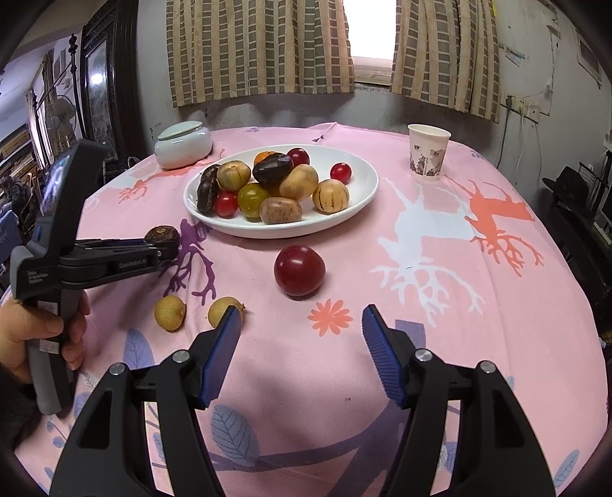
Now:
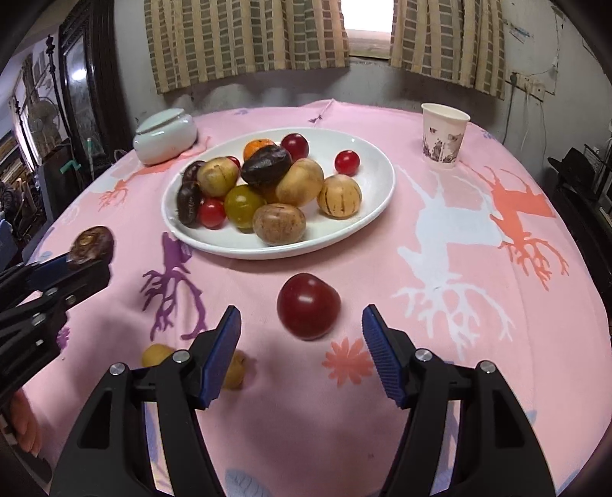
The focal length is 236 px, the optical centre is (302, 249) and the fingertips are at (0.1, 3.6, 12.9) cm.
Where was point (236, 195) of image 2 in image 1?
[247, 190]
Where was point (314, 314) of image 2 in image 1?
[303, 273]
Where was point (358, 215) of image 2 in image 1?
[345, 209]
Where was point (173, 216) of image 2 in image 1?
[193, 205]
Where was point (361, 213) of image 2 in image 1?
[347, 209]
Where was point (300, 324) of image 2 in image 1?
[291, 283]
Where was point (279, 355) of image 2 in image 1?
[272, 310]
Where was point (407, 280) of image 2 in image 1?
[384, 260]
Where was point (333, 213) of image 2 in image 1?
[325, 208]
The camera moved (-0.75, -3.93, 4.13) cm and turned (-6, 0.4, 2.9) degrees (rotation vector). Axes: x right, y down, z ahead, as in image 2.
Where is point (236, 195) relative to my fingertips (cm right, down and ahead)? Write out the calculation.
Same point in image 1: (247, 190)
Lens distortion: small
With the camera's turn undone = (247, 190) rotated by (6, -0.4, -2.9) degrees = (240, 166)
Parallax in y = 166 − 195 = -29 px
Pixels from centre = 166 − 249 = -83 px
Depth = (focal length × move down − pixels from centre × move ahead) ÷ parallax = (236 × (-3.93) − (-83) × 4.13) ÷ (-29) = (-927.48 − (-342.79)) ÷ (-29) = -584.69 ÷ (-29) = 20.2 cm
Right of the camera ≈ -5.9 cm
Down from the camera ≈ -4.9 cm
From the fingertips = (right, down, depth) − fingertips = (-5.9, -4.9, 20.2) − (0.1, 3.6, 12.9) = (-6.0, -8.5, 7.3) cm
Between the fingers? no
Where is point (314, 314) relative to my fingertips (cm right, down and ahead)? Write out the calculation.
Same point in image 1: (303, 273)
Lens distortion: small
With the camera's turn undone = (303, 273) rotated by (6, -0.4, -2.9) degrees = (302, 248)
Parallax in y = 248 − 314 = -66 px
Pixels from centre = 248 − 249 = -1 px
Depth = (focal length × move down − pixels from centre × move ahead) ÷ parallax = (236 × (-3.93) − (-1) × 4.13) ÷ (-66) = (-927.48 − (-4.13)) ÷ (-66) = -923.35 ÷ (-66) = 14.0 cm
Right of the camera = (x − centre x) × depth ÷ focal length = (314 − 302) × 14.0 ÷ 236 = 0.7 cm
Down from the camera = (y − centre y) × depth ÷ focal length = (314 − 249) × 14.0 ÷ 236 = 3.9 cm
From the fingertips = (right, down, depth) − fingertips = (0.7, 3.9, 14.0) − (0.1, 3.6, 12.9) = (0.6, 0.3, 1.1) cm
Between the fingers? maybe
